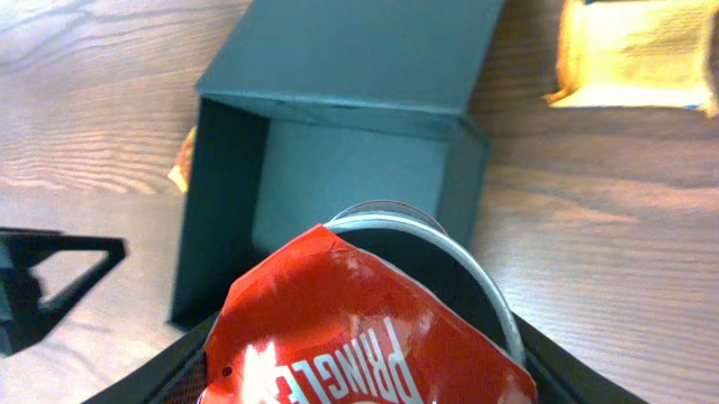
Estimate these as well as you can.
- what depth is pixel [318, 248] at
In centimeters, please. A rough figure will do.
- 7cm
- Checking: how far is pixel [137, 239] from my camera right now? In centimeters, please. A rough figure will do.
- 44cm
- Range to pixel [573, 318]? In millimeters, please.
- 219mm
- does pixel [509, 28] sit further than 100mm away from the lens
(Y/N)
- Y
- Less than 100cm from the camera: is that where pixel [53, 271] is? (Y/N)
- Y
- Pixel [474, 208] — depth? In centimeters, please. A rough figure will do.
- 24cm
